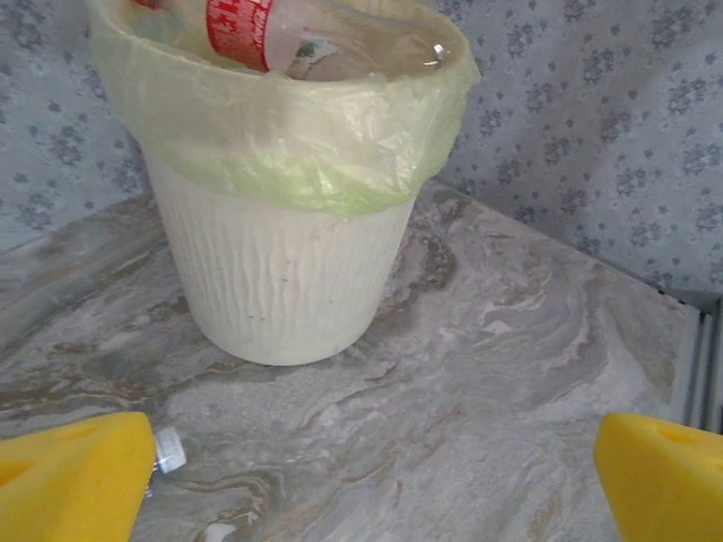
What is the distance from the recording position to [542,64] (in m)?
0.641

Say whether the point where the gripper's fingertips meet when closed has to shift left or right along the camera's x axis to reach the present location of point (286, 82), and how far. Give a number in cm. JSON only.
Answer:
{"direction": "left", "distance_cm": 4.3}

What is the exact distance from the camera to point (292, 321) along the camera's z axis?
39.0 centimetres

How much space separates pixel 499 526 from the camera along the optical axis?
37.2 centimetres

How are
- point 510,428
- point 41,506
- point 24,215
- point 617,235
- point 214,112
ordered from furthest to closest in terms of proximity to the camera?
point 617,235, point 24,215, point 510,428, point 214,112, point 41,506

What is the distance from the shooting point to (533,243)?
26.35 inches

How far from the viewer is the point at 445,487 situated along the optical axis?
389 millimetres

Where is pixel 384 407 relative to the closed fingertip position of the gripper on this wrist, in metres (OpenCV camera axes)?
(0.016, 0.098, 0.344)

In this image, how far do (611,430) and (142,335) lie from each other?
18.20 inches

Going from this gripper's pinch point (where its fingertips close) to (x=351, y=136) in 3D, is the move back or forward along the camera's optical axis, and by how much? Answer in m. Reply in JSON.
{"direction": "forward", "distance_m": 0.157}

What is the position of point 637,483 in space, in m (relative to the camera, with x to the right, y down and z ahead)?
(0.049, 0.039, 0.080)

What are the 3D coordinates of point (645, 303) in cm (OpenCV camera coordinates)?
(38.7, 4.4, 60.9)

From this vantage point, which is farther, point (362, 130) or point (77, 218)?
point (77, 218)

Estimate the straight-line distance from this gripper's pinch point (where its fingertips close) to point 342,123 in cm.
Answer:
19.1

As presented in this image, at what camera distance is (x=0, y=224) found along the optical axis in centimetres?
48.8

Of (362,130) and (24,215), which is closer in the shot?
(362,130)

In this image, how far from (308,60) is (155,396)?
32.7 centimetres

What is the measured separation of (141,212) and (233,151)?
40.8 centimetres

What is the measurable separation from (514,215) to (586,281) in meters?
0.206

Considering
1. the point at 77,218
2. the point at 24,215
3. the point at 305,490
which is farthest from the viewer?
the point at 77,218

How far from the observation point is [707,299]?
2.179 feet

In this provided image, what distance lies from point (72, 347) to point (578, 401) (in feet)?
1.723

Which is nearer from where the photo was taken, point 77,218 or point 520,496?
point 520,496

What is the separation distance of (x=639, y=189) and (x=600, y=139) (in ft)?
0.308

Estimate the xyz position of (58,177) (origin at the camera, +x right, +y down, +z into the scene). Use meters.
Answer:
(-0.363, -0.110, 0.515)

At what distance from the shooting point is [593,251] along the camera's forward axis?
734mm

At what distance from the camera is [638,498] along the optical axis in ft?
0.261
